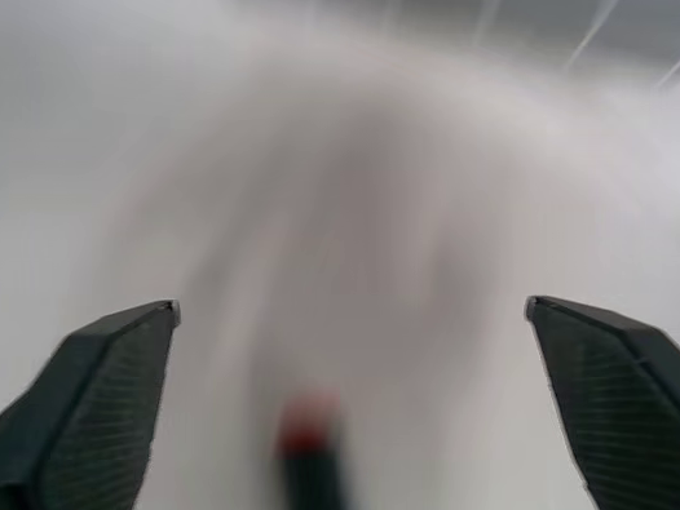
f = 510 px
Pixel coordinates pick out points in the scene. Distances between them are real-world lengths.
* **range the spot at pixel [637, 466] to the spot at pixel [614, 492]:** 8 mm
* **range the spot at pixel [58, 355] to the spot at pixel [652, 346]:** 83 mm
* **range the spot at pixel [661, 424] to the spot at pixel [85, 483]:** 74 mm
* **range to the spot at pixel [652, 346]:** 72 mm
* **the spot at pixel [58, 355] z-depth:** 70 mm
